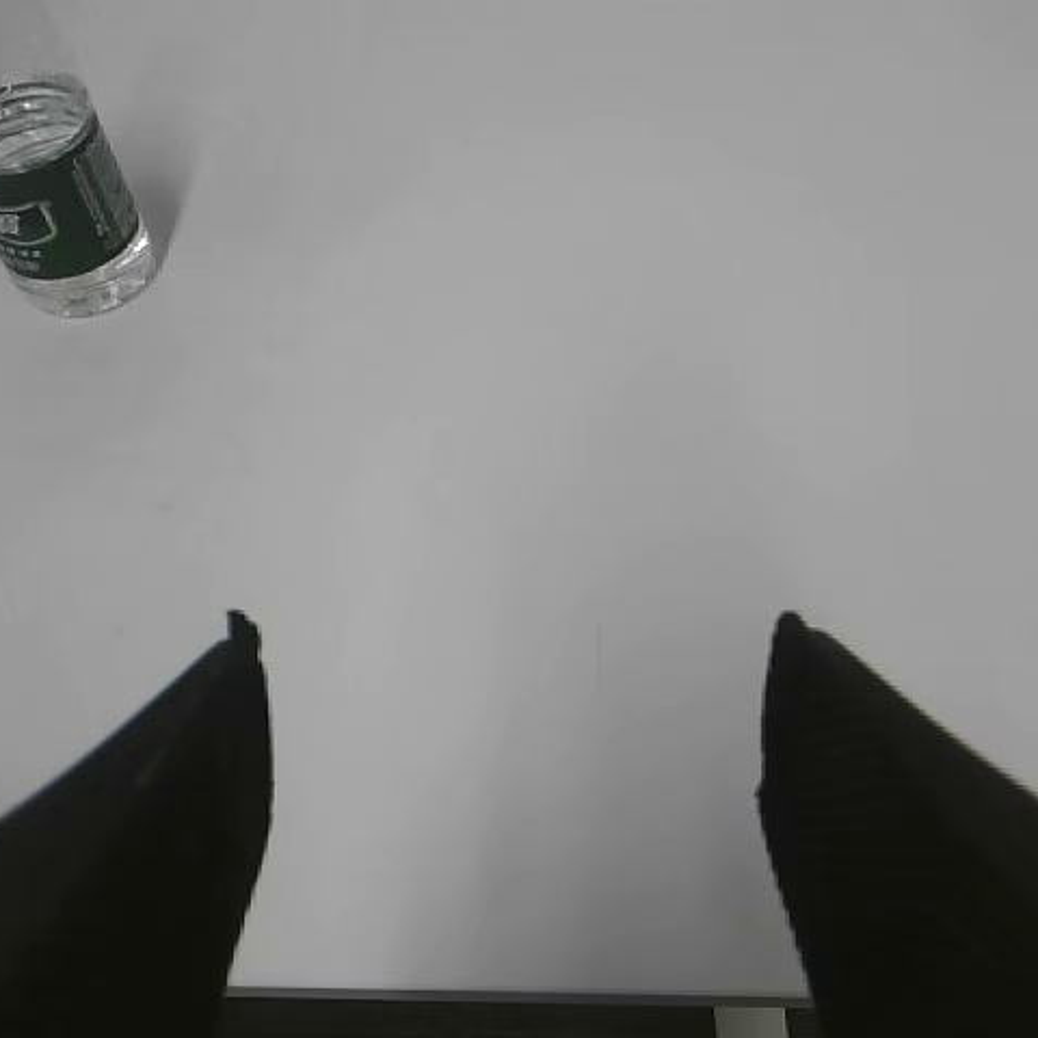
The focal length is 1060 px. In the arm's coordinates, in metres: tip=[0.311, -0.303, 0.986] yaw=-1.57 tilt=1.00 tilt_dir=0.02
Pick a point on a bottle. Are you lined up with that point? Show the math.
Bottle: pixel (48, 193)
Going straight down, the gripper lands at: (517, 981)
Gap right in the picture ≈ -0.175 m
Gap up in the picture ≈ 0.269 m
Picture right, in the arm's axes = (cos(yaw), sin(yaw)) = (cos(-1.57), sin(-1.57)) = (0.001, -1.000)
Picture up, in the arm's axes = (-sin(yaw), cos(yaw)) = (1.000, 0.001)
Move = gap right * picture right + gap up * picture up = -0.175 * (0.001, -1.000) + 0.269 * (1.000, 0.001) = (0.269, 0.175) m
Target = tip + move = (0.311, -0.303) + (0.269, 0.175) = (0.580, -0.128) m
Length of the move = sqrt(0.269^2 + 0.175^2) = 0.321 m
Lined up (within 0.02 m)? 0.321 >= 0.02, so no
